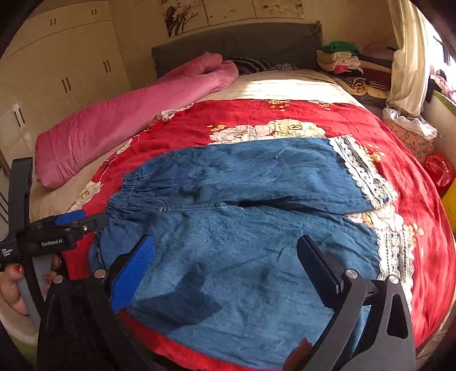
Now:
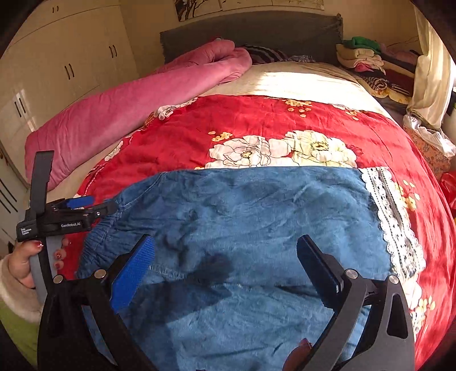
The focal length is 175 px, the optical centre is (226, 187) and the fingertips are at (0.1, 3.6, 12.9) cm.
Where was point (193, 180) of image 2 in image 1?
[199, 153]
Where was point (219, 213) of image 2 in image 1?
[222, 169]
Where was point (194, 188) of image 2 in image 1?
[201, 156]
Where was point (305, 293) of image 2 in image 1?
[292, 208]
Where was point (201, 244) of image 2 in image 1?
[211, 184]
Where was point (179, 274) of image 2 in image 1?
[195, 206]
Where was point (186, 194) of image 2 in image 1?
[195, 160]
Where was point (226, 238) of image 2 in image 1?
[229, 181]
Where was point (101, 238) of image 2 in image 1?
[123, 199]
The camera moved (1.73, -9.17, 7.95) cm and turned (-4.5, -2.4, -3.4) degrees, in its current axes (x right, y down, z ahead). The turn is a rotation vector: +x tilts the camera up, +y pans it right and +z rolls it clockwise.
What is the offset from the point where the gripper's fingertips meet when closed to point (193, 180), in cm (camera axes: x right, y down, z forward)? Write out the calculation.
In image 1: (199, 153)
Lens distortion: small
Without the rotation = (199, 153) rotated by (4.5, 2.4, 3.4) degrees = (209, 137)
Parallax in y = 137 - 180 = -43 px
Pixels from centre = 137 - 187 = -50 px
Depth = (focal length × move down - pixels from centre × move ahead) / parallax = (175 × (-9.17) - (-50) × 7.95) / (-43) = (-1604.75 - (-397.5)) / (-43) = -1207.25 / (-43) = 28.1 cm
Right of the camera = (x - centre x) × depth / focal length = (193 - 226) × 28.1 / 175 = -5.3 cm
Down from the camera = (y - centre y) × depth / focal length = (180 - 187) × 28.1 / 175 = -1.1 cm
Offset = (right, down, depth) - fingertips = (-5.3, -1.1, 28.1) - (0.1, 3.6, 12.9) = (-5.4, -4.7, 15.2) cm
Between the fingers? no
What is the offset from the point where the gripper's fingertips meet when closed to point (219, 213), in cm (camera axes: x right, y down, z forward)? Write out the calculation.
In image 1: (222, 169)
Lens distortion: small
Without the rotation = (222, 169) rotated by (4.5, 2.4, 3.4) degrees = (231, 155)
Parallax in y = 155 - 213 = -58 px
Pixels from centre = 155 - 187 = -32 px
Depth = (focal length × move down - pixels from centre × move ahead) / parallax = (175 × (-9.17) - (-32) × 7.95) / (-58) = (-1604.75 - (-254.4)) / (-58) = -1350.35 / (-58) = 23.3 cm
Right of the camera = (x - centre x) × depth / focal length = (219 - 226) × 23.3 / 175 = -0.9 cm
Down from the camera = (y - centre y) × depth / focal length = (213 - 187) × 23.3 / 175 = 3.5 cm
Offset = (right, down, depth) - fingertips = (-0.9, 3.5, 23.3) - (0.1, 3.6, 12.9) = (-1.0, -0.1, 10.4) cm
Between the fingers? no
